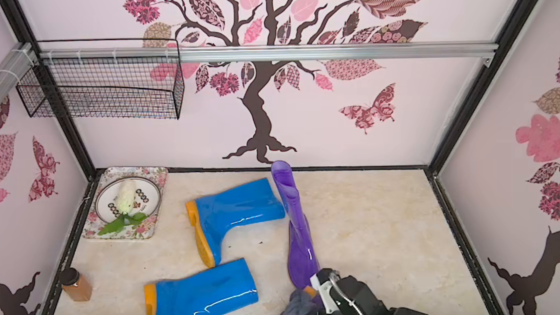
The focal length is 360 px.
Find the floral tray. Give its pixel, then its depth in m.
(96, 224), 1.086 m
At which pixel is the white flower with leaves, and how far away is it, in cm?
(126, 191), 110.8 cm
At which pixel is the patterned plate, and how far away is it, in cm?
(147, 197), 114.5 cm
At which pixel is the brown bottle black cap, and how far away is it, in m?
(77, 287), 0.876 m
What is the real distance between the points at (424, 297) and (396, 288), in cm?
7.1
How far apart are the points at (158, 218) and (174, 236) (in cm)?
8.2
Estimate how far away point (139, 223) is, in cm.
107.6
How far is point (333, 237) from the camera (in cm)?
105.8
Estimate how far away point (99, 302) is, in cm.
94.0
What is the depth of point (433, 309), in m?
0.920
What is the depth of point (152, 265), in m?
1.002
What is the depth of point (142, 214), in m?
1.087
